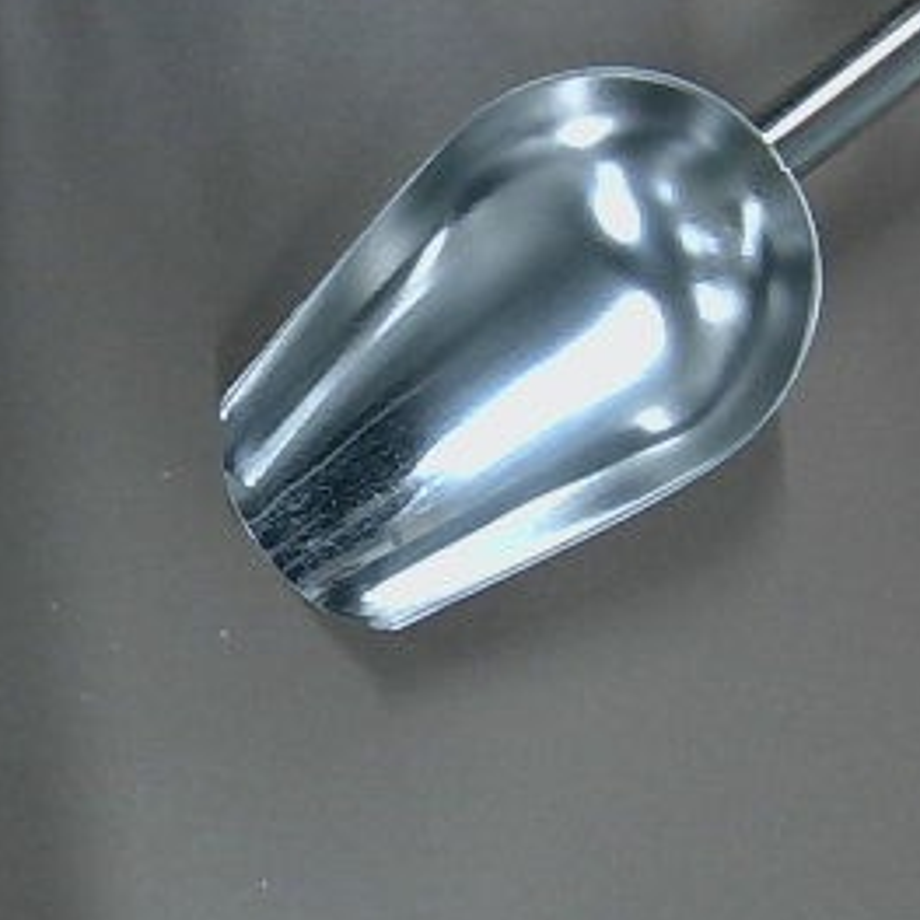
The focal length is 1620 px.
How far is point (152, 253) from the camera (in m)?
0.411
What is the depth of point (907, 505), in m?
0.404
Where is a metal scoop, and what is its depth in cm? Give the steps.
Pixel: (533, 351)
Endpoints: (553, 74), (812, 333)
Size in the image = √((812 - 553)² + (333 - 74)²) = 366 px
Real size ≈ 8.4 cm
Depth = focal length · real size / size in the image = 1620 · 8.4 / 366 = 37.2 cm
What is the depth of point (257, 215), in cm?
41.1
